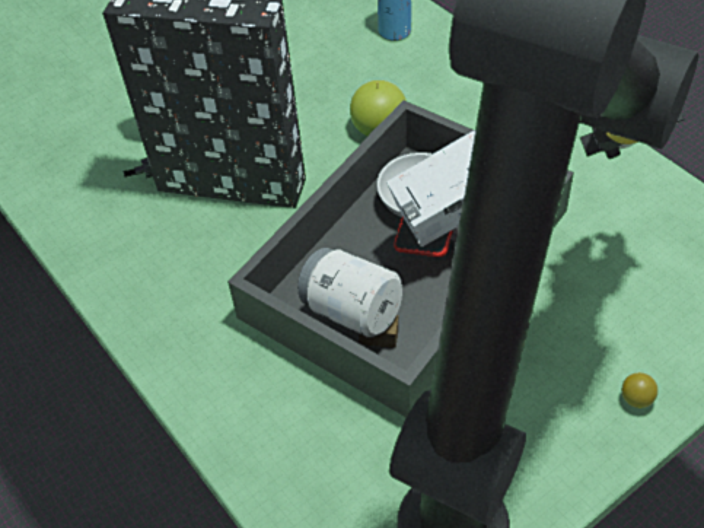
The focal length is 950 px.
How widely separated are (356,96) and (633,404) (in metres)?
0.570

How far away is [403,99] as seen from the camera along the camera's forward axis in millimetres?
1339

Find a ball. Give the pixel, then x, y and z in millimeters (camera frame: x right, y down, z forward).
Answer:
(639,390), at (317, 139, 1053)

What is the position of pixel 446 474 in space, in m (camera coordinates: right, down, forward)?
(0.082, 0.182, 0.820)

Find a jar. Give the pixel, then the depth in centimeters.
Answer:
(350, 290), 107.0 centimeters

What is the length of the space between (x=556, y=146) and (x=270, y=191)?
0.709 m

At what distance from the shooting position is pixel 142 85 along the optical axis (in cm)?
117.7

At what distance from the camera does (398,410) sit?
108.7 cm

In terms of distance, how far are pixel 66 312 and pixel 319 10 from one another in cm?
90.0

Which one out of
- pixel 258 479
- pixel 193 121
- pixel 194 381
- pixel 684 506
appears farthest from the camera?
pixel 684 506

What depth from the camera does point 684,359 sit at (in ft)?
3.664

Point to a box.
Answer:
[210,91]

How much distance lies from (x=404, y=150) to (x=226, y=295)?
34.1 cm

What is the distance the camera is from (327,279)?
108.8cm

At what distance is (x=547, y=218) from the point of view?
0.660m

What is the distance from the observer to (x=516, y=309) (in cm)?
70.7

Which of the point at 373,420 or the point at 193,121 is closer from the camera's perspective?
the point at 373,420

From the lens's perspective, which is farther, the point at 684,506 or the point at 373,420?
the point at 684,506

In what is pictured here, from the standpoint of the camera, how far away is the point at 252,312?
45.20 inches

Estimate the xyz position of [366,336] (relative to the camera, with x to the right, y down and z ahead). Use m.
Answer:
(0.017, 0.086, 1.134)
